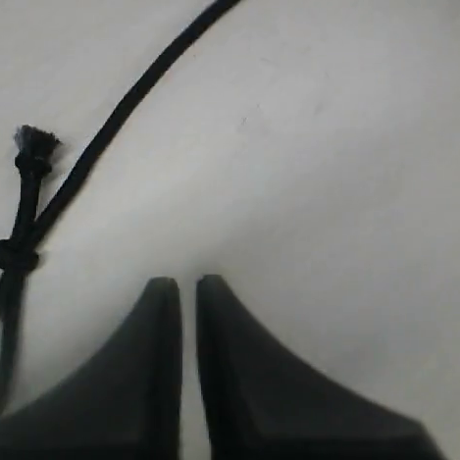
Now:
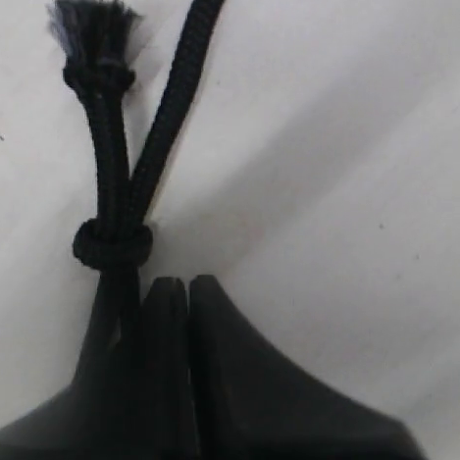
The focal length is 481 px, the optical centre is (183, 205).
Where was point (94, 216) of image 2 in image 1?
[7, 238]
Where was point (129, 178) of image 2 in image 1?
[34, 220]
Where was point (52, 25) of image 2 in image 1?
[17, 136]
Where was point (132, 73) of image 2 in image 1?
[50, 167]
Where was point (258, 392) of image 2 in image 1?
on the gripper
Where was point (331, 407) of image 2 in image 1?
on the gripper
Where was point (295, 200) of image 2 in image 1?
[120, 253]
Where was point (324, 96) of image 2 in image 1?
[144, 203]
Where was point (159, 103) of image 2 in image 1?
[61, 185]
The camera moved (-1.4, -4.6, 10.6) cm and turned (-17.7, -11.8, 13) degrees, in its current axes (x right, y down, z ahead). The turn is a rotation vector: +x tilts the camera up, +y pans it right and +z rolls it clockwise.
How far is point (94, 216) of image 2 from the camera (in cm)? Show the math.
Match in image 1: (7, 238)
Lens distortion: small
Without the rotation = (7, 238) rotated by (17.7, 11.8, -13) degrees = (106, 117)
Parallax in y = 117 - 216 = -99 px
Pixels from centre = 117 - 205 = -88 px
Depth = (focal length * move down - pixels from centre * move ahead) / parallax = (481 * (-4.6) - (-88) * 10.6) / (-99) = (-2212.6 - (-932.8)) / (-99) = -1279.8 / (-99) = 12.9 cm
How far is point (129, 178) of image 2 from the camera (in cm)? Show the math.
Match in image 1: (34, 220)
Lens distortion: small
Without the rotation = (34, 220) rotated by (17.7, 11.8, -13) degrees = (125, 93)
Parallax in y = 93 - 178 = -85 px
Pixels from centre = 93 - 205 = -112 px
Depth = (focal length * move down - pixels from centre * move ahead) / parallax = (481 * (-4.6) - (-112) * 10.6) / (-85) = (-2212.6 - (-1187.2)) / (-85) = -1025.4 / (-85) = 12.1 cm
